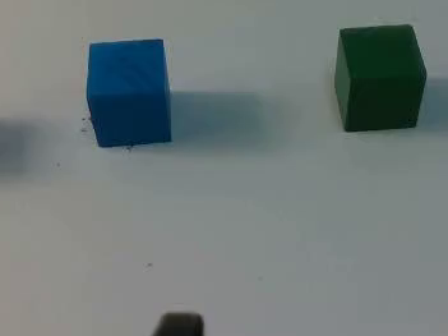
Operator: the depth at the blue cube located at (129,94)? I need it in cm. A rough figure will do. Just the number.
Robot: 48
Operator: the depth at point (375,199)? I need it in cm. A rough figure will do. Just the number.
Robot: 48
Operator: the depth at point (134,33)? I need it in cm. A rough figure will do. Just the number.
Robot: 59
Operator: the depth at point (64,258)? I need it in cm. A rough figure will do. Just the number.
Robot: 46
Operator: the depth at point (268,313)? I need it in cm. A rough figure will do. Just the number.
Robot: 43
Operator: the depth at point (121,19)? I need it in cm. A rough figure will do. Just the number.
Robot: 61
